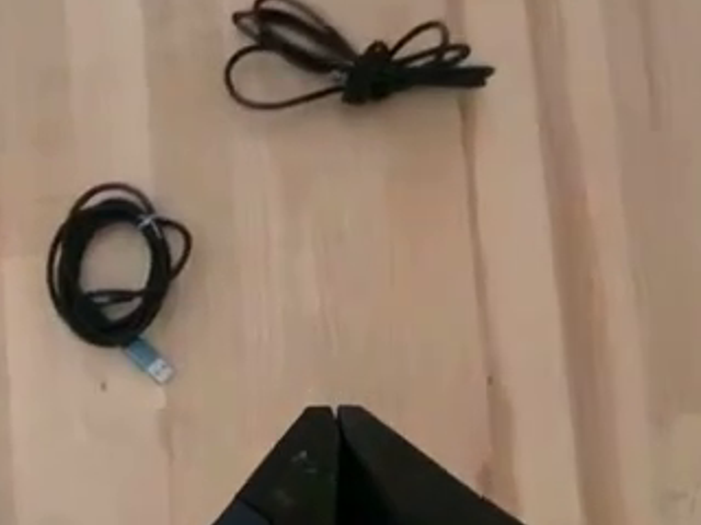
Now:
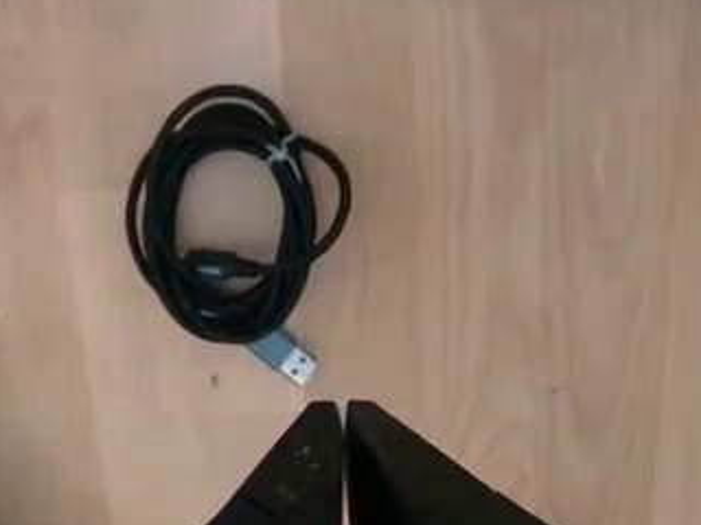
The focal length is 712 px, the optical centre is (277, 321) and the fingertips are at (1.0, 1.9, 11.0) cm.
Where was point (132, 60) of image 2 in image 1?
[58, 173]
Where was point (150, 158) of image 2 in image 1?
[64, 228]
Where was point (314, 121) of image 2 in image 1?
[170, 207]
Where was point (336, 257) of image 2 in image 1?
[185, 292]
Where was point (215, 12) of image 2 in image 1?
[111, 145]
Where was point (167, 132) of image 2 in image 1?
[76, 210]
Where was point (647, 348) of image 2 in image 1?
[392, 348]
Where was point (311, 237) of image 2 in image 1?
[167, 267]
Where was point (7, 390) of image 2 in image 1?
out of view
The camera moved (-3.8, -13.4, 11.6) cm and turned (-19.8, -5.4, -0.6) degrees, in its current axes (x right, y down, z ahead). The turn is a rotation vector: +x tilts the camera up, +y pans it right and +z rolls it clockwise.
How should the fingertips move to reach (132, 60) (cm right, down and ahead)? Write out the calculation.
Same point in image 1: (58, 173)
Lens distortion: small
Without the rotation = (58, 173) rotated by (19.8, 5.4, 0.6) degrees = (107, -110)
Shift in y = -110 - 60 = -170 px
Pixels from centre = -110 - 321 = -431 px
Depth = (focal length × move down - pixels from centre × move ahead) / shift = (712 × (-13.4) - (-431) × 11.6) / (-170) = (-9540.8 - (-4999.6)) / (-170) = -4541.2 / (-170) = 26.7 cm
Right of the camera = (x - centre x) × depth / focal length = (132 - 277) × 26.7 / 712 = -5.4 cm
Down from the camera = (y - centre y) × depth / focal length = (60 - 321) × 26.7 / 712 = -9.8 cm
Offset = (right, down, depth) - fingertips = (-5.4, -9.8, 26.7) - (1.0, 1.9, 11.0) = (-6.4, -11.7, 15.7) cm
Between the fingers? no
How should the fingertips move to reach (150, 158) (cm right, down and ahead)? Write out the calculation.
Same point in image 1: (64, 228)
Lens distortion: small
Without the rotation = (64, 228) rotated by (19.8, 5.4, 0.6) degrees = (119, -42)
Shift in y = -42 - 158 = -200 px
Pixels from centre = -42 - 321 = -363 px
Depth = (focal length × move down - pixels from centre × move ahead) / shift = (712 × (-13.4) - (-363) × 11.6) / (-200) = (-9540.8 - (-4210.8)) / (-200) = -5330 / (-200) = 26.6 cm
Right of the camera = (x - centre x) × depth / focal length = (150 - 277) × 26.6 / 712 = -4.7 cm
Down from the camera = (y - centre y) × depth / focal length = (158 - 321) × 26.6 / 712 = -6.1 cm
Offset = (right, down, depth) - fingertips = (-4.7, -6.1, 26.6) - (1.0, 1.9, 11.0) = (-5.7, -8.0, 15.6) cm
Between the fingers? no
